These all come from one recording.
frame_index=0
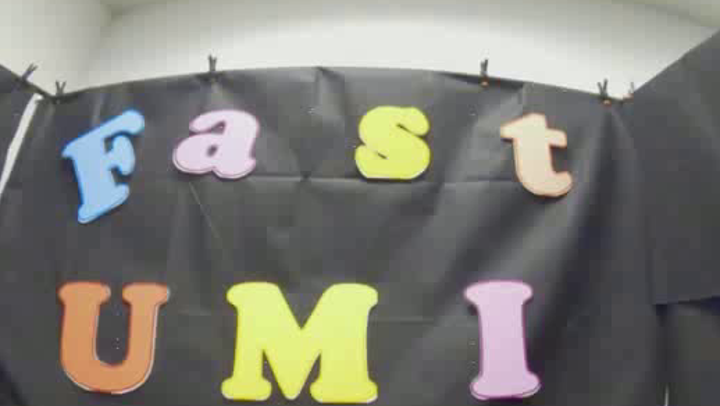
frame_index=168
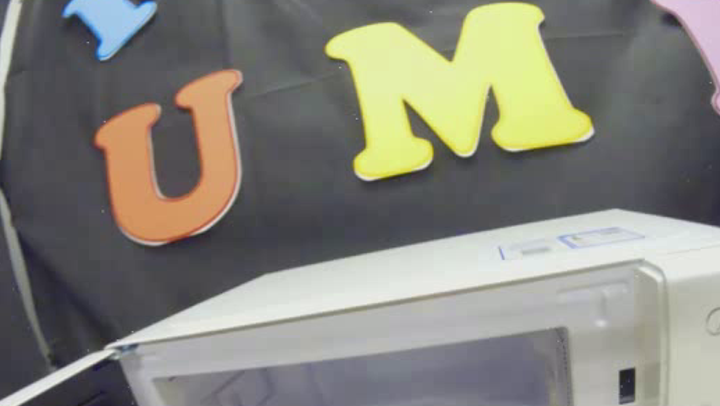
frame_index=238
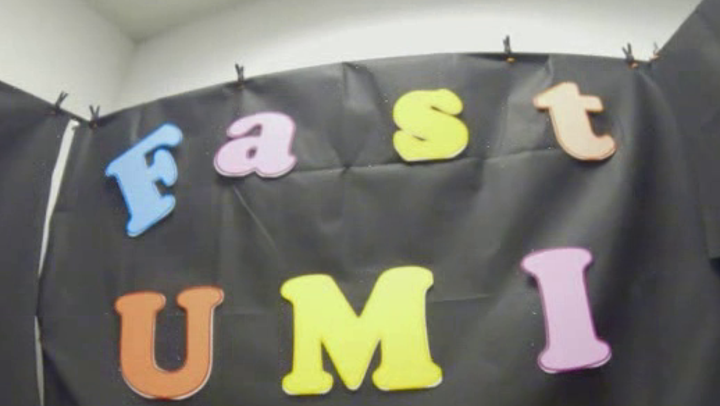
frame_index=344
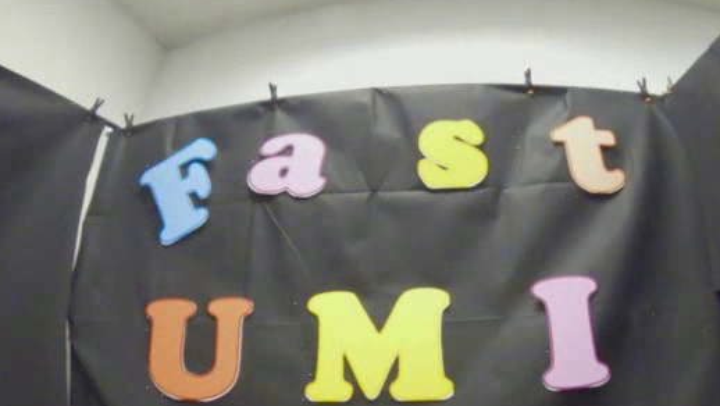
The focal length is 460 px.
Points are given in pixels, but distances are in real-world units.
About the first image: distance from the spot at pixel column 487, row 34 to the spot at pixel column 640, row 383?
169.3 cm
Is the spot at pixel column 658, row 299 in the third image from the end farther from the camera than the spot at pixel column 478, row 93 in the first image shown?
no
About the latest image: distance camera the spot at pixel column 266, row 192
129.1 cm
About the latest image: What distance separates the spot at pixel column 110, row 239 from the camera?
127.0 cm
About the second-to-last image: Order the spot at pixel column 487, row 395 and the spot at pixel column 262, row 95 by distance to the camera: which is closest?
the spot at pixel column 487, row 395
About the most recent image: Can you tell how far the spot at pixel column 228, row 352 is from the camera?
105.4 cm
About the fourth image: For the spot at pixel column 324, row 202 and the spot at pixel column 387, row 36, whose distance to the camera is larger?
the spot at pixel column 387, row 36
